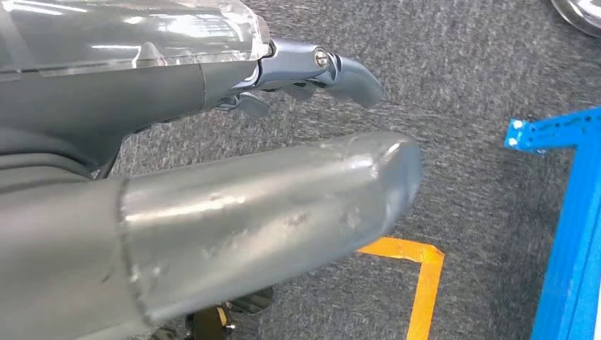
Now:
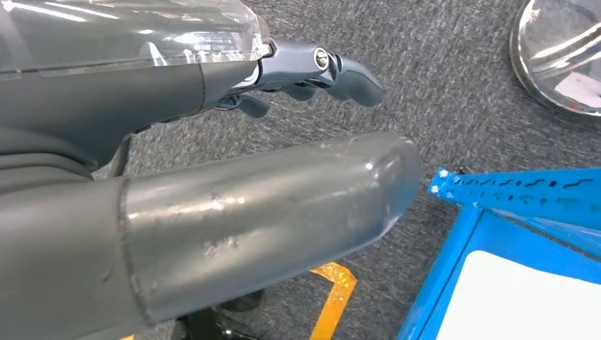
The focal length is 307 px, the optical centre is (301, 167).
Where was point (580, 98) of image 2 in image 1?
out of view
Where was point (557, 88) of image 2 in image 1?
out of view
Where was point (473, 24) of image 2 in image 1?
out of view
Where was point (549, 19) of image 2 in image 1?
out of view
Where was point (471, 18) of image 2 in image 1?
out of view
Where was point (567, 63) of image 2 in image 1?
out of view
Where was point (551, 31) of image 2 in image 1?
out of view
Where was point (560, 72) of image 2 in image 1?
out of view
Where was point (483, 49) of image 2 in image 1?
out of view
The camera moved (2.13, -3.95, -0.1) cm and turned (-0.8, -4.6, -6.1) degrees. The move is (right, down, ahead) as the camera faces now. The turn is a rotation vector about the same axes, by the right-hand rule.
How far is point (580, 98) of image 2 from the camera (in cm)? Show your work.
In image 1: out of view, so can't triangulate
Depth by eye ≈ 8.8 cm
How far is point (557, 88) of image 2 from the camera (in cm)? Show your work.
In image 1: out of view, so can't triangulate
Depth by eye ≈ 8.9 cm
